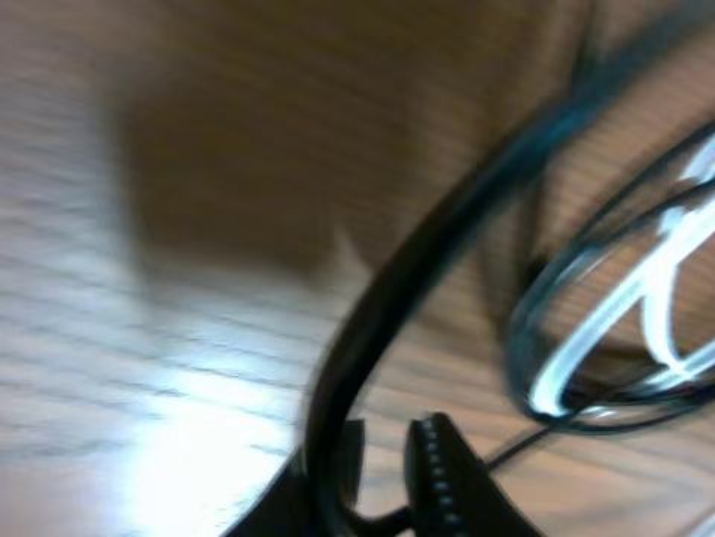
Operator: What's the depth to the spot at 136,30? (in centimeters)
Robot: 9.9 centimeters
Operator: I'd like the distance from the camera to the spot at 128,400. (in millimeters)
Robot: 121 millimeters
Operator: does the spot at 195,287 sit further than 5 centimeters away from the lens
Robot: yes
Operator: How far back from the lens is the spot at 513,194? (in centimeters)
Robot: 13.3 centimeters
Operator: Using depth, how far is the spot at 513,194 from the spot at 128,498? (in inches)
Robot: 5.2 inches
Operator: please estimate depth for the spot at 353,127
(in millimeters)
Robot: 116 millimeters
